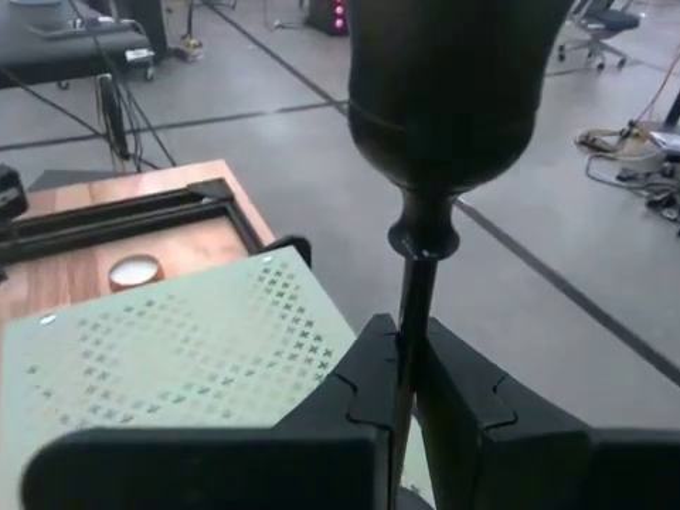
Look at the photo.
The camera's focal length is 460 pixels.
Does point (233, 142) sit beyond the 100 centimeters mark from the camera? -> Yes.
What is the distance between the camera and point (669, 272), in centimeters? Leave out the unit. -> 209.7
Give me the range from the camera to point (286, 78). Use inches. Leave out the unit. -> 143.4
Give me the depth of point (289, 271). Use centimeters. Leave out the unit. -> 40.3
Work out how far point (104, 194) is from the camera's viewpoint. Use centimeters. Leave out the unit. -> 73.5
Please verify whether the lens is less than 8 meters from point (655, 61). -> Yes.
